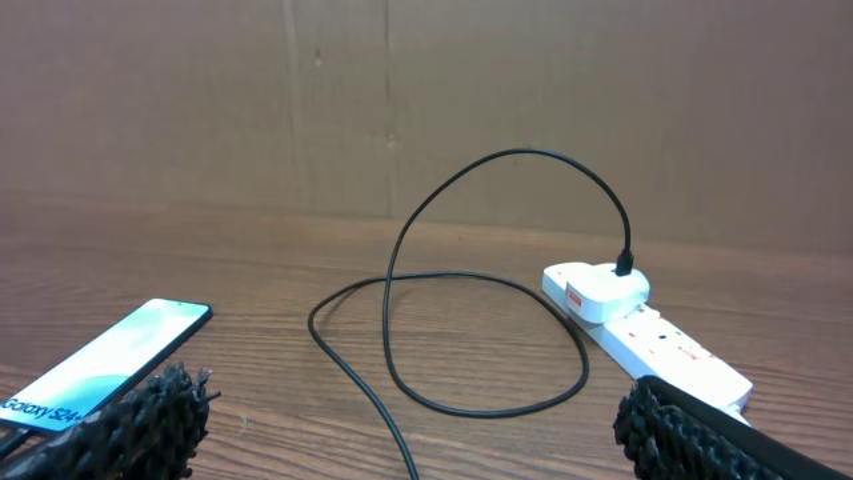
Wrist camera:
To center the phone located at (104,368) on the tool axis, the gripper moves 26.4 cm to the left and 17.3 cm down.
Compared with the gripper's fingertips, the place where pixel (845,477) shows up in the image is lower.
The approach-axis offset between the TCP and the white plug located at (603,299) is 24.4 cm.
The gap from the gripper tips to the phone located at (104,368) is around 37.5 cm.
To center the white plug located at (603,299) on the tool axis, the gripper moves 15.3 cm to the right and 13.0 cm down.
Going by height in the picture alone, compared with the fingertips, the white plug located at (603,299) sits higher.
